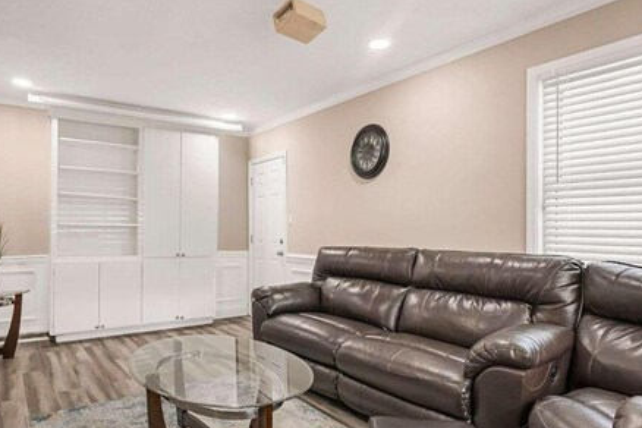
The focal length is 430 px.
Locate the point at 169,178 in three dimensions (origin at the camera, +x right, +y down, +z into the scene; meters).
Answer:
(-1.83, -0.42, 5.00)

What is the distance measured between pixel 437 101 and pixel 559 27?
3.07 ft

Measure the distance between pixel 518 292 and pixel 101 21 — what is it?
10.6 ft

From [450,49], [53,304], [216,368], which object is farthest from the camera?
[53,304]

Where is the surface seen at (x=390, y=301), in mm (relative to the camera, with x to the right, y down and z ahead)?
(523, 678, 3339)

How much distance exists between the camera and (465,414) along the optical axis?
84.0 inches

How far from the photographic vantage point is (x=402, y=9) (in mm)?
2842

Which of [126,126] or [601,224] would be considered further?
[126,126]

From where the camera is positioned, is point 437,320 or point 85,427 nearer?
point 85,427

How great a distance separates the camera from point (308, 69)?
3844 millimetres

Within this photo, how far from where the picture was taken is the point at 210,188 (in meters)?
5.31

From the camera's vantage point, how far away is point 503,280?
2.82 meters

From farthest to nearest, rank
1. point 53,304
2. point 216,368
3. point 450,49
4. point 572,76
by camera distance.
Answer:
point 53,304, point 450,49, point 572,76, point 216,368

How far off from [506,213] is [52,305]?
4.34 m

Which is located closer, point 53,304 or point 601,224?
point 601,224

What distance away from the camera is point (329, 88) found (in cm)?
440

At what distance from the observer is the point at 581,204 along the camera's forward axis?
9.34ft

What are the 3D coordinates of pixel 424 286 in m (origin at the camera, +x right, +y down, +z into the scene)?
(0.76, 0.55, 3.27)

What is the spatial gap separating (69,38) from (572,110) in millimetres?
3511

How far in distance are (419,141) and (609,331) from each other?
200cm

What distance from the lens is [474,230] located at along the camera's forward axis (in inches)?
131

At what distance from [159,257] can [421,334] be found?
322 cm

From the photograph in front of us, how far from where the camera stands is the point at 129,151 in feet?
16.5
